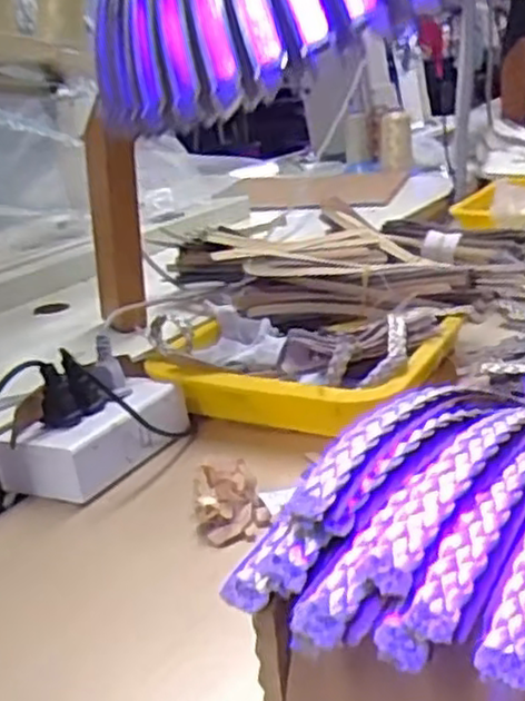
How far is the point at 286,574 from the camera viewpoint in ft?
0.754

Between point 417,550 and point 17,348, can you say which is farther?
point 17,348

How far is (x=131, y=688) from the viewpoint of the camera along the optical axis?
0.346m

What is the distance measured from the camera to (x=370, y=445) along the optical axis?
25.2 centimetres

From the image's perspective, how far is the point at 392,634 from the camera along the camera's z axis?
0.213 metres

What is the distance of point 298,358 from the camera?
59.9 centimetres

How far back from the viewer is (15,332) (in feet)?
2.328

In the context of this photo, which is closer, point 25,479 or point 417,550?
point 417,550

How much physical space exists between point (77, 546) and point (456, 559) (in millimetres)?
282

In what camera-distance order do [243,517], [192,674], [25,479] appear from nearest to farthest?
[192,674], [243,517], [25,479]

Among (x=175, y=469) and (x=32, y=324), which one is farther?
(x=32, y=324)

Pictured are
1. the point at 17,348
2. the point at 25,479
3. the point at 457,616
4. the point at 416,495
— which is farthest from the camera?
the point at 17,348

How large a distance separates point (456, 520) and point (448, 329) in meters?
0.405

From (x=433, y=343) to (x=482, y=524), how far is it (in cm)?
36.5

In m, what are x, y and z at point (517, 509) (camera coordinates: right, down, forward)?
(0.074, 0.046, 0.235)

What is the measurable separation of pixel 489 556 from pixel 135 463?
0.335 m

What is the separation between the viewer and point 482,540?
225 mm

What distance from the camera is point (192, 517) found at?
45.9 cm

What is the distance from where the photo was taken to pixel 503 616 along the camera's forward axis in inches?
8.17

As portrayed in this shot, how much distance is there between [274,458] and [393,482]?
11.21 inches

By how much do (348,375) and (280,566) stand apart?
15.09 inches

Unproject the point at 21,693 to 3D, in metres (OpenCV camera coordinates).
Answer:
(-0.105, 0.149, 0.339)

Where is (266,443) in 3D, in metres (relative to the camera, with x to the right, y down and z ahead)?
(0.003, 0.064, 0.554)
